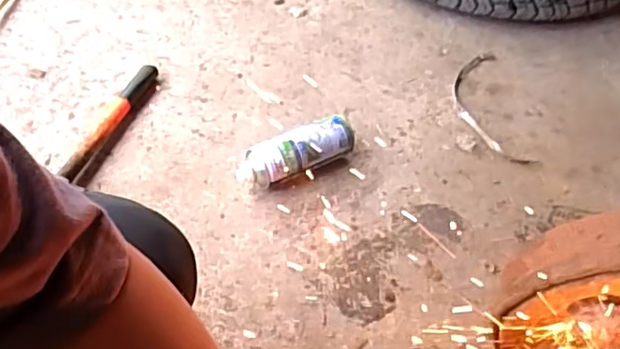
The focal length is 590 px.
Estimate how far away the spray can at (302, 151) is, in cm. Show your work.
Endpoints: (236, 176), (352, 128)
Real span ≈ 19.0 cm
Apparent span = √((352 − 236)² + (176 − 128)²) = 126 px
Depth = focal length × real span ÷ apparent span = 590 × 19.0 ÷ 126 = 89.0 cm
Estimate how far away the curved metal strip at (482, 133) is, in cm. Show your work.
Endpoints: (478, 54), (522, 165)
Real span ≈ 20.5 cm
Apparent span = √((522 − 478)² + (165 − 54)²) = 119 px
Depth = focal length × real span ÷ apparent span = 590 × 20.5 ÷ 119 = 101.6 cm
